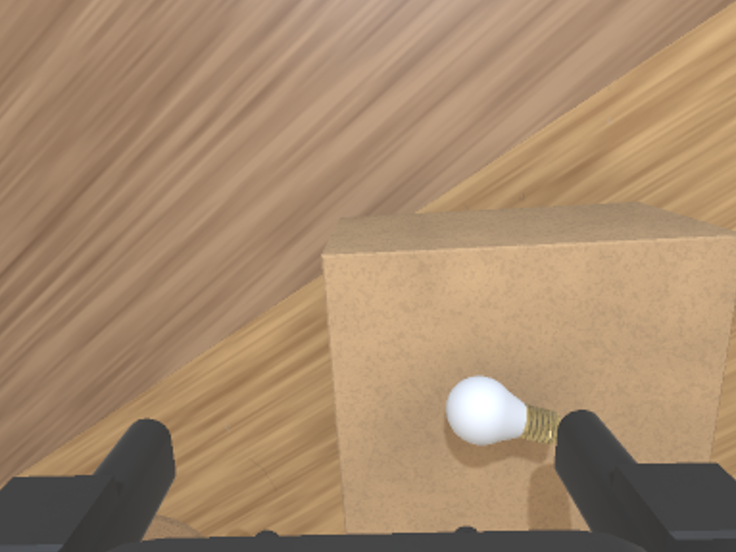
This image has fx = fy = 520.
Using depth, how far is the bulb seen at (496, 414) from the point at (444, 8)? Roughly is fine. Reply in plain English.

The real-world distance between the bulb seen at (496, 414) and the point at (444, 8) is approximately 17 centimetres.

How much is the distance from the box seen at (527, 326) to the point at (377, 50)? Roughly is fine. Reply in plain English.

As the crow flies, the box seen at (527, 326) to the point at (377, 50) is 14 centimetres.

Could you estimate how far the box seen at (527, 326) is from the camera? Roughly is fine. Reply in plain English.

The camera sees the box seen at (527, 326) at a depth of 18 centimetres.

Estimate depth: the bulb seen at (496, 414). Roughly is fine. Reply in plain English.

Looking through the camera, the bulb seen at (496, 414) is about 16 centimetres away.

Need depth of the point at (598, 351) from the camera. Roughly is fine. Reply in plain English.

The depth of the point at (598, 351) is 18 centimetres.

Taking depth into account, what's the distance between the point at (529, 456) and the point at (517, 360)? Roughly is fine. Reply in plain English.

The estimated distance from the point at (517, 360) to the point at (529, 456) is 4 centimetres.

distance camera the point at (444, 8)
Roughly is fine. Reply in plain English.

The camera depth at the point at (444, 8) is 22 centimetres.

